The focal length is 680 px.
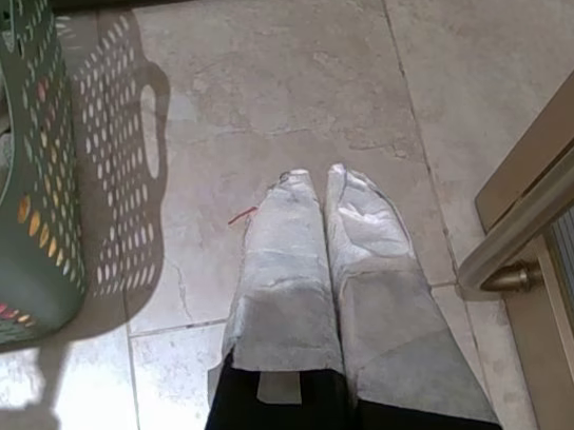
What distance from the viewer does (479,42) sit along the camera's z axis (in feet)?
2.61

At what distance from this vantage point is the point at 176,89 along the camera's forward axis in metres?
0.76

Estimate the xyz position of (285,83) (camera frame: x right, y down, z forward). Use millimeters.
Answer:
(-3, -148, 768)

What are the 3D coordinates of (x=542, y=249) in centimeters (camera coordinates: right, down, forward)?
(21.7, 2.9, 58.7)

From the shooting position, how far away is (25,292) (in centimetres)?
47.8

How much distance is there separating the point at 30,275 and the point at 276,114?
0.37 metres

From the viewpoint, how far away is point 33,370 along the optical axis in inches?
25.42

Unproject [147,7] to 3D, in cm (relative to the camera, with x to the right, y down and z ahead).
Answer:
(-16.5, -24.4, 79.4)

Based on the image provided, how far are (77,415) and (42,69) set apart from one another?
0.32 metres

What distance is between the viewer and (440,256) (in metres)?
0.70

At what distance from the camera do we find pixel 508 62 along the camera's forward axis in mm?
789

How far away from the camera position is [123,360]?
65.3 cm

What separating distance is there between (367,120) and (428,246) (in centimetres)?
15.5

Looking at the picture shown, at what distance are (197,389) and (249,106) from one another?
0.31 m

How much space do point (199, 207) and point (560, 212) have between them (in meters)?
0.39

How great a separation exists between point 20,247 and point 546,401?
0.47 m

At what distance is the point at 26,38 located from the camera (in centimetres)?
47.7

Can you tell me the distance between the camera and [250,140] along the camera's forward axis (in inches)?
29.22
